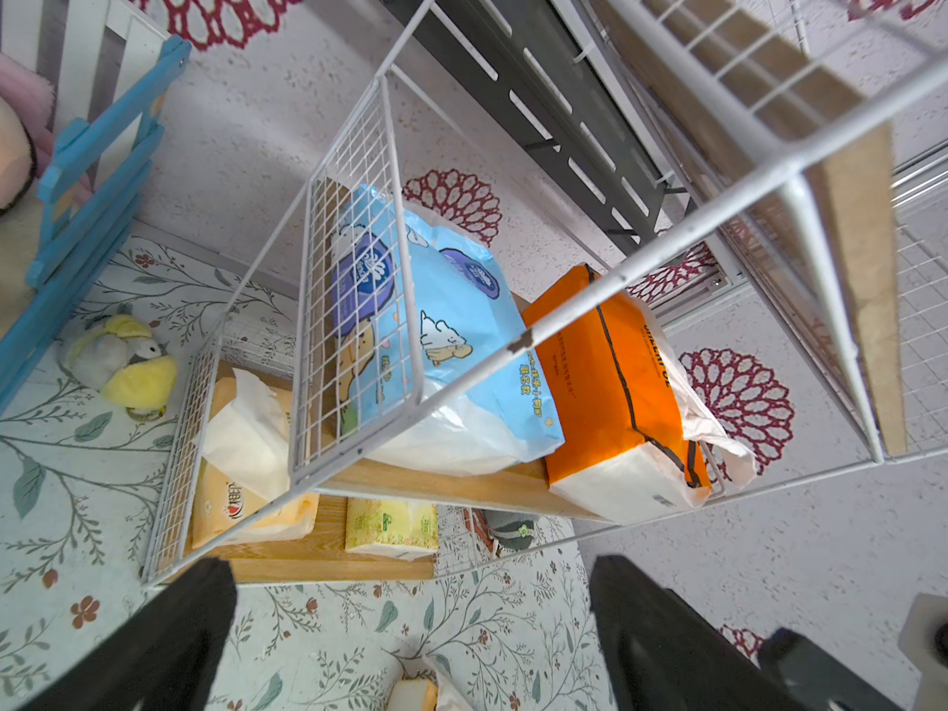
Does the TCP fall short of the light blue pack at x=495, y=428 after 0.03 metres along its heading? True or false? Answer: True.
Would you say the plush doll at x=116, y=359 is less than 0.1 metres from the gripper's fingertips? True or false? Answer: False.
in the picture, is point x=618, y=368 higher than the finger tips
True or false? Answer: True.
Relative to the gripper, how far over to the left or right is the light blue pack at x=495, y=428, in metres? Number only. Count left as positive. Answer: -0.031
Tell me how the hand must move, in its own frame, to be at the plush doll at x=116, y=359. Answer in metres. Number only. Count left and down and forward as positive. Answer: [0.234, 0.054, 0.209]
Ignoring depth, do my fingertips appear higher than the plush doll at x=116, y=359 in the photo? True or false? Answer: False.
